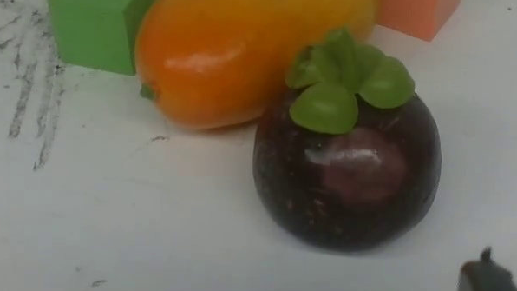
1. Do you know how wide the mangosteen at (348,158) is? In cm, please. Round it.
About 6 centimeters.
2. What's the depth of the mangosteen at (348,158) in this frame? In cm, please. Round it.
About 24 centimeters.
